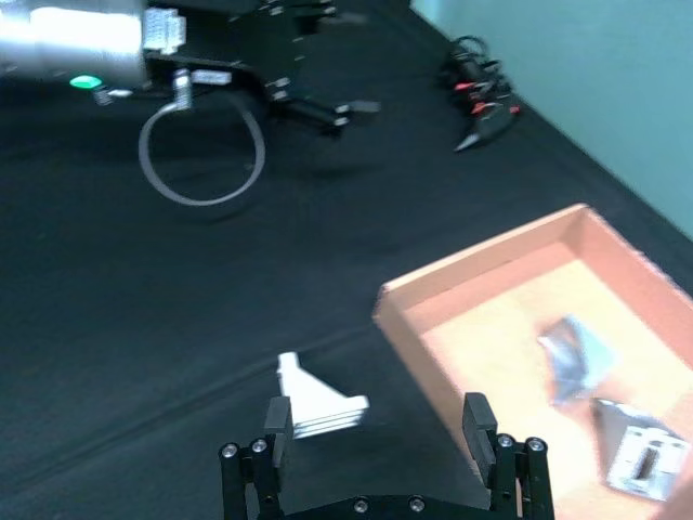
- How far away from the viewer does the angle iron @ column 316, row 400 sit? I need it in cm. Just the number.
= 22.6
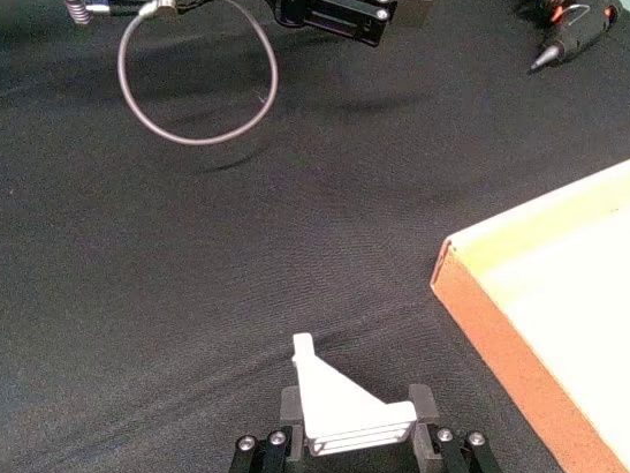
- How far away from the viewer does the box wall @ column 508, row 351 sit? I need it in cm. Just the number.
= 18.5
